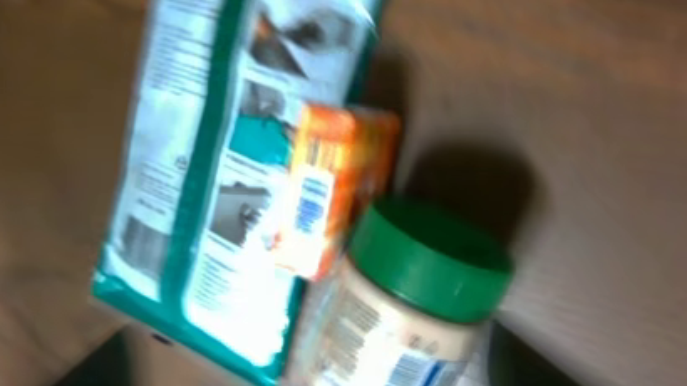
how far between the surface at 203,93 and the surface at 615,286 approx 0.219 meters
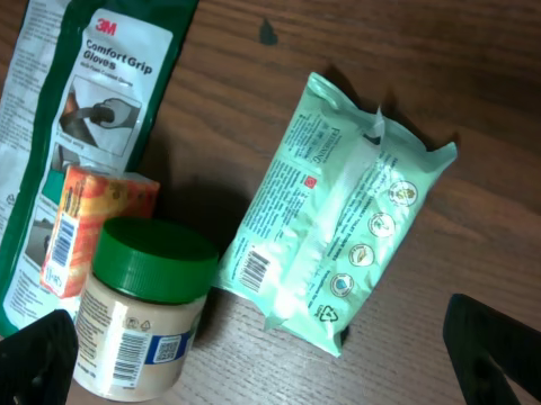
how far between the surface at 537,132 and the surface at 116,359 approx 0.229 meters
